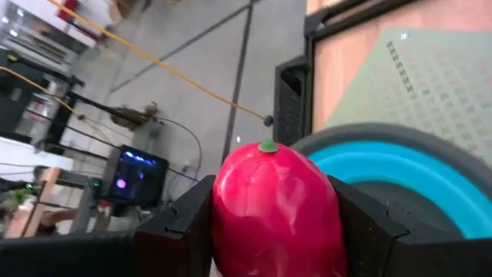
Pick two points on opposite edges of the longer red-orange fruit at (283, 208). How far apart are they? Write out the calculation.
Physical span: about 4.4 cm
Edge pixels: (212, 208), (338, 208)
Apparent span = 338 - 212 = 126 px
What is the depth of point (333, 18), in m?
0.56
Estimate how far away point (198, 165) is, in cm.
217.7
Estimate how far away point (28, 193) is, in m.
1.92
